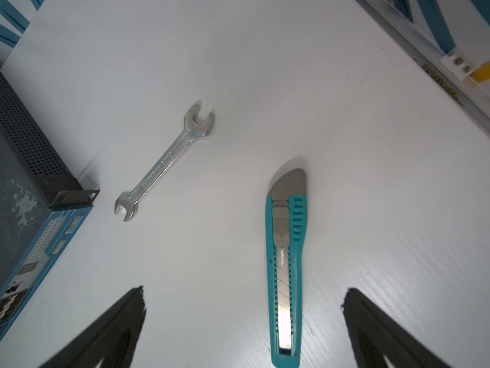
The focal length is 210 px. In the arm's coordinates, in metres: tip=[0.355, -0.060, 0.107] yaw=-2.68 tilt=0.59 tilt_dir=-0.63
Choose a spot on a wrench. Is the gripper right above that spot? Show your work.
Wrench: pixel (197, 127)
Where the gripper would land: (272, 251)
Gap right in the image: about -0.074 m
Gap up in the image: about 0.106 m
Image right, in the arm's axes = (cos(yaw), sin(yaw)) = (cos(-2.68), sin(-2.68)) = (-0.895, -0.445)
Image up, in the arm's axes = (-sin(yaw), cos(yaw)) = (0.445, -0.895)
Move = gap right * image right + gap up * image up = -0.074 * (-0.895, -0.445) + 0.106 * (0.445, -0.895) = (0.113, -0.062) m
Target = tip + move = (0.355, -0.060) + (0.113, -0.062) = (0.468, -0.122) m
Distance to move = sqrt(0.113^2 + (-0.062)^2) = 0.129 m
Lined up (within 0.02 m)? 0.129 >= 0.02, so no
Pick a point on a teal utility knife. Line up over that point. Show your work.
Teal utility knife: pixel (287, 194)
Where the gripper would land: (272, 251)
Gap right in the image: about 0.012 m
Gap up in the image: about 0.045 m
Image right, in the arm's axes = (cos(yaw), sin(yaw)) = (cos(-2.68), sin(-2.68)) = (-0.895, -0.445)
Image up, in the arm's axes = (-sin(yaw), cos(yaw)) = (0.445, -0.895)
Move = gap right * image right + gap up * image up = 0.012 * (-0.895, -0.445) + 0.045 * (0.445, -0.895) = (0.009, -0.046) m
Target = tip + move = (0.355, -0.060) + (0.009, -0.046) = (0.364, -0.106) m
Distance to move = sqrt(0.009^2 + (-0.046)^2) = 0.047 m
Lined up before moving (within 0.02 m)? 0.047 >= 0.02, so no
